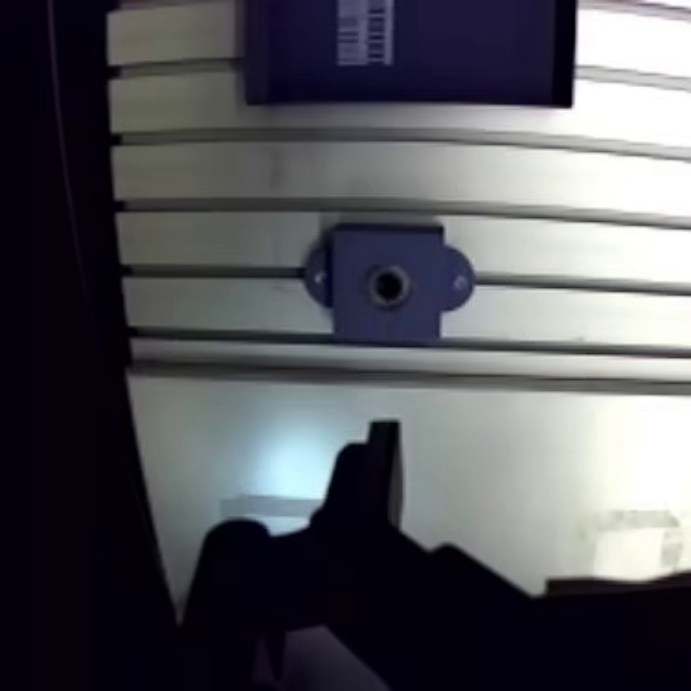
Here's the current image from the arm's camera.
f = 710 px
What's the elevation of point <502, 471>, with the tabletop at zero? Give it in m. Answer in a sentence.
Its height is 0.000 meters.

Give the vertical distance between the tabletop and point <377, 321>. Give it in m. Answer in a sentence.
It's 0.019 meters up.

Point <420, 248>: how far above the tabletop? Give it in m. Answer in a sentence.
Its height is 0.020 meters.

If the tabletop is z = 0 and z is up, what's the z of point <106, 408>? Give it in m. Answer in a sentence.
Its height is 0.018 meters.

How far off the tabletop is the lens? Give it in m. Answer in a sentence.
It's 0.480 meters up.

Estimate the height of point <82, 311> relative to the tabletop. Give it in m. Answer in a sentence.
Its height is 0.016 meters.

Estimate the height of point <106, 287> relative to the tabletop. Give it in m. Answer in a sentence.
It's 0.000 meters up.

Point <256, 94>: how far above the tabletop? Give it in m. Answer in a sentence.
It's 0.030 meters up.

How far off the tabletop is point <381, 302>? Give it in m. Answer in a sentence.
It's 0.019 meters up.

